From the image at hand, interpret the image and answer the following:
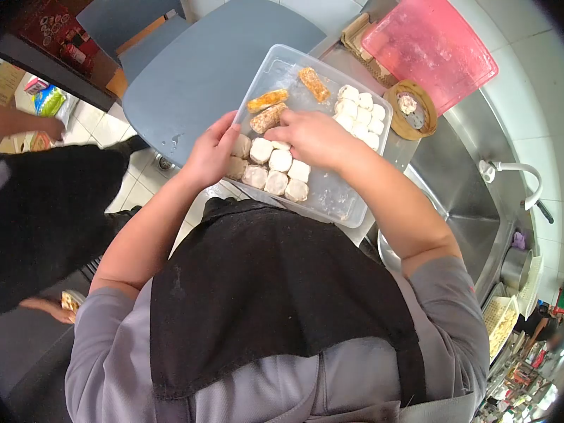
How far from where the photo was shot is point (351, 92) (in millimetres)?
392

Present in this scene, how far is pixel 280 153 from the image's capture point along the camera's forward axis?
1.229 ft

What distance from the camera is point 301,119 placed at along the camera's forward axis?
31.4 centimetres

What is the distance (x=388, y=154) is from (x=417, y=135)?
9.0 centimetres

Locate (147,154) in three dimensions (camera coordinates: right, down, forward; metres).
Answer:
(-0.782, -0.338, 1.057)

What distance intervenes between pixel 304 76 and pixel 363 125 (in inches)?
6.24

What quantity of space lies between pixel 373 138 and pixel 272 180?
0.238 meters

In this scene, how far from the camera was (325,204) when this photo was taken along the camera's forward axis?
43.0cm

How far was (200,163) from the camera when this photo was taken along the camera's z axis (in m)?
0.296

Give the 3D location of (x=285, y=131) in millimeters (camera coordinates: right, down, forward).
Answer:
(5, -124, 323)

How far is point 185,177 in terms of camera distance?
0.293 meters

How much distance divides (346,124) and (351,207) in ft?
0.576

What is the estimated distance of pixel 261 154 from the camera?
0.362 metres

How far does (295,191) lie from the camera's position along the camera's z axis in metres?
0.385

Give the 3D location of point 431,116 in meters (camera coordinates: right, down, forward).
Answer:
(0.389, -0.249, 0.424)

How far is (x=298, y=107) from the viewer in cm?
40.5

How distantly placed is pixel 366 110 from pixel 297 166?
205mm

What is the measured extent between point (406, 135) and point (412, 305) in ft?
1.314
